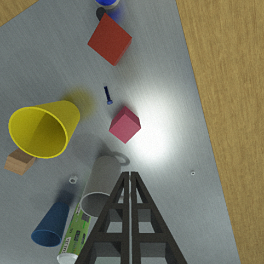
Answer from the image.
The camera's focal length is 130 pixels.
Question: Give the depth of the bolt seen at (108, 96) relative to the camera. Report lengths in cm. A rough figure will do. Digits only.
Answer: 27

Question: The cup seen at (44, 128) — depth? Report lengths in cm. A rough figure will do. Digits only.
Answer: 27

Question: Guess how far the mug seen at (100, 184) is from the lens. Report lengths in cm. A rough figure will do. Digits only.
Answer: 27

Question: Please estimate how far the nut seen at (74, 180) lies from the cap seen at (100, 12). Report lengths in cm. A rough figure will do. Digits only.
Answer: 39

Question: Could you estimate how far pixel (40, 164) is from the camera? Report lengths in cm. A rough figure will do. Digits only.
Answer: 36

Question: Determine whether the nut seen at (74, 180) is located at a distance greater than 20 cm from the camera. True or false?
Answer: True.

